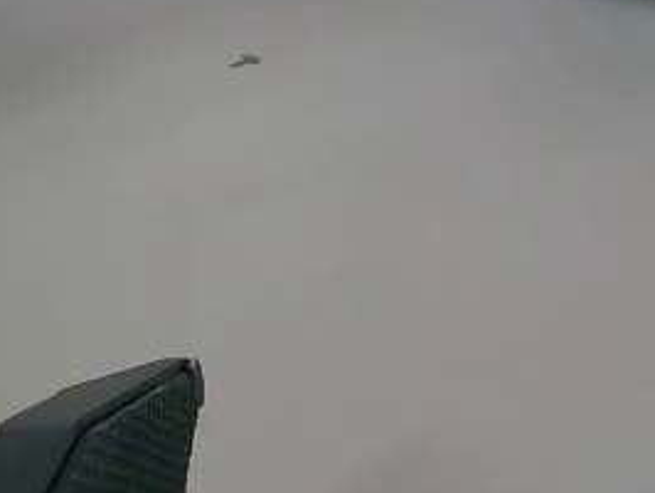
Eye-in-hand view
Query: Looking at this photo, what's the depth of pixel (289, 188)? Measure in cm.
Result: 21.2 centimetres
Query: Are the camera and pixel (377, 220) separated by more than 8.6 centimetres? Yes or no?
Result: yes
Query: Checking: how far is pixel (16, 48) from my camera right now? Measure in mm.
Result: 292 millimetres
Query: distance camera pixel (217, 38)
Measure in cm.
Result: 28.1 centimetres
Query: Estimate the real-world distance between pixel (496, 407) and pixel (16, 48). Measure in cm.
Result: 20.0 centimetres
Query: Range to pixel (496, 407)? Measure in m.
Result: 0.148 metres
